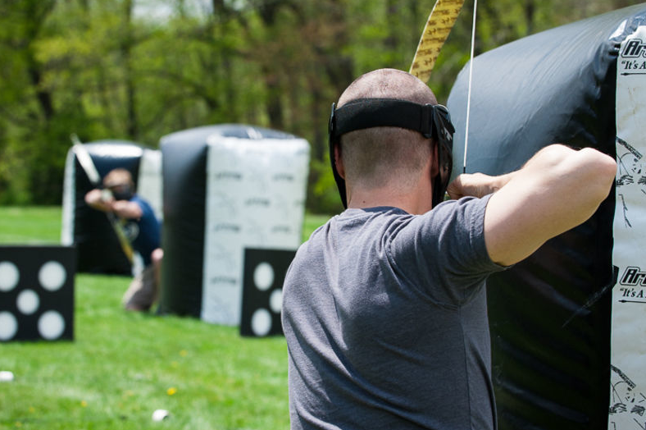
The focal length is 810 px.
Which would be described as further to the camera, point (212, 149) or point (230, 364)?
point (212, 149)

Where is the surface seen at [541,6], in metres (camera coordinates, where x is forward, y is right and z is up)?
(17.84, 4.81, 4.60)

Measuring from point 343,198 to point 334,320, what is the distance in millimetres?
402

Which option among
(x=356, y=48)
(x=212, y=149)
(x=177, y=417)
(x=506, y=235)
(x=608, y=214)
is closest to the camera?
(x=506, y=235)

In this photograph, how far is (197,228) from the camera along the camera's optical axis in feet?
29.9

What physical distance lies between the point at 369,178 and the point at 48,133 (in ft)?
117

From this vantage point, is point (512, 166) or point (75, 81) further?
point (75, 81)

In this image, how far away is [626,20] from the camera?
2740 mm

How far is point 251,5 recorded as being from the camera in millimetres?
28709

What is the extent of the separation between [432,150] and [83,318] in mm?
7914

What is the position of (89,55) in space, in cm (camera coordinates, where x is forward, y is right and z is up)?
(2963, -865, 591)

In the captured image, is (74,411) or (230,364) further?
(230,364)

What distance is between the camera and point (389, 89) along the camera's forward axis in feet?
6.64

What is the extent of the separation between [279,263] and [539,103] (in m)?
5.61

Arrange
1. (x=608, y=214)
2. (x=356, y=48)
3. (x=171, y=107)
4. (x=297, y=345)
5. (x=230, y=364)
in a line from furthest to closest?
1. (x=171, y=107)
2. (x=356, y=48)
3. (x=230, y=364)
4. (x=608, y=214)
5. (x=297, y=345)

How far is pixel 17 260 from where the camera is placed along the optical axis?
7.40m

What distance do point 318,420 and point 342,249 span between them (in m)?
0.43

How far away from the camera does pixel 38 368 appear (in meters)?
6.59

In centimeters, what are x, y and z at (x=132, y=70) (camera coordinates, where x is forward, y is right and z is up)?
(3185, -758, 572)

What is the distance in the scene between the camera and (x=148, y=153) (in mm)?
13776

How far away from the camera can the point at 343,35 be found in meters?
25.1

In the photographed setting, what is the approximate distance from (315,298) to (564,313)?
1.16 m

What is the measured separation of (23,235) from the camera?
19595mm
